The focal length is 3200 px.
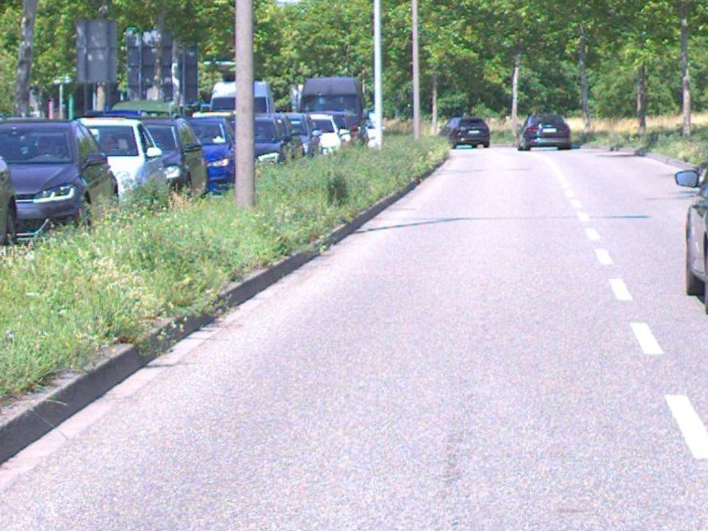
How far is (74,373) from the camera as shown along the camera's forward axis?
15.5 metres

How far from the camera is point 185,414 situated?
49.6 feet

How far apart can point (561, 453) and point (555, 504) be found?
173 cm

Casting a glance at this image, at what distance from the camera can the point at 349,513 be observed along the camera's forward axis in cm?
1159

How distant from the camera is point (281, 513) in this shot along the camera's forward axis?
1155cm

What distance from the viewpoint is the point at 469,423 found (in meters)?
15.0

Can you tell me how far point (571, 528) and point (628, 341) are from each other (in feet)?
29.8

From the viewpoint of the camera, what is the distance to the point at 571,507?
466 inches

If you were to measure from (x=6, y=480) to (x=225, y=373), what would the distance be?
4928mm

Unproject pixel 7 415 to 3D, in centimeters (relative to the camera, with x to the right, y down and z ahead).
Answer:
(-146, 63, 1365)

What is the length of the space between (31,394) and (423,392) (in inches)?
110

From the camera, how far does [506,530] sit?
1118cm

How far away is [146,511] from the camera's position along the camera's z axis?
38.1 ft

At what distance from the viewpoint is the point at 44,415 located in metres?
14.1

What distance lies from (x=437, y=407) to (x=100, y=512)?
440 centimetres

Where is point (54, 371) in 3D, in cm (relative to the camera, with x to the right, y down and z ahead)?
(-138, 49, 1490)

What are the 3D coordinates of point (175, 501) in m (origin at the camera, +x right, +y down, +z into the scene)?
(-0.67, 0.87, 12.05)
